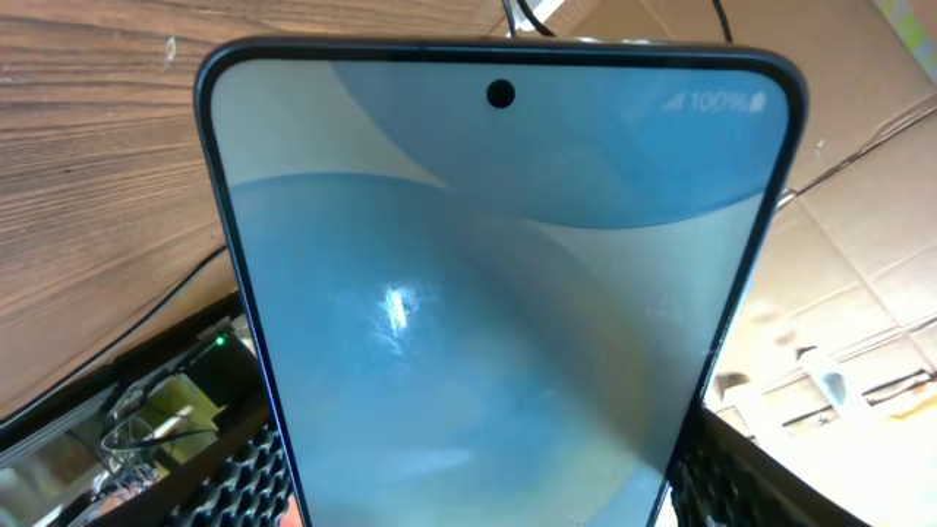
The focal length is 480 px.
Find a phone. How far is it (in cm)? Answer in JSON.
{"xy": [498, 294], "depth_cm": 7.1}
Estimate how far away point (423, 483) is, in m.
0.09
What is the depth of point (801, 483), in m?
0.06
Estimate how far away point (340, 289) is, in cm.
7.0
